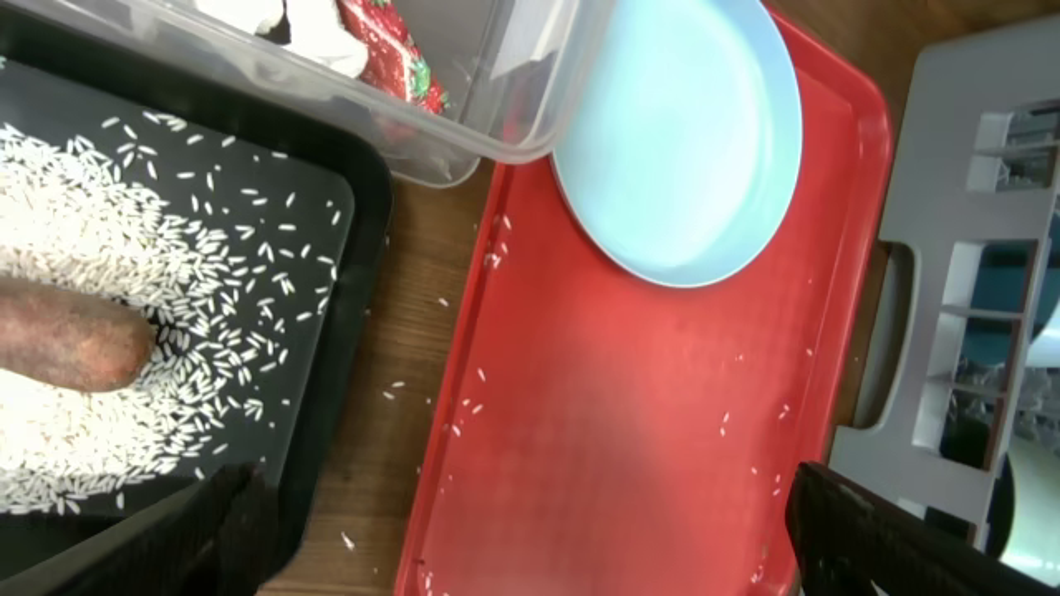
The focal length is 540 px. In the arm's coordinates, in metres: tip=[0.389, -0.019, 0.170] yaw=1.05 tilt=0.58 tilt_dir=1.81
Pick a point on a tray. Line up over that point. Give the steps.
Tray: at (605, 485)
Going straight down, the gripper lands at: (367, 345)
Offset right in the image ~ 0.138 m
Offset up in the image ~ -0.095 m
Image right, in the arm's axes = (cos(yaw), sin(yaw)) = (cos(1.05), sin(1.05)) = (0.498, 0.867)
Image up, in the arm's axes = (-sin(yaw), cos(yaw)) = (-0.867, 0.498)
Move = offset right * image right + offset up * image up = 0.138 * (0.498, 0.867) + (-0.095) * (-0.867, 0.498) = (0.151, 0.072) m
New position = tip + move = (0.389, -0.019) + (0.151, 0.072) = (0.540, 0.053) m
Length of the move = sqrt(0.151**2 + 0.072**2) = 0.167 m
Lined up before moving (within 0.02 m)? 0.167 >= 0.02, so no
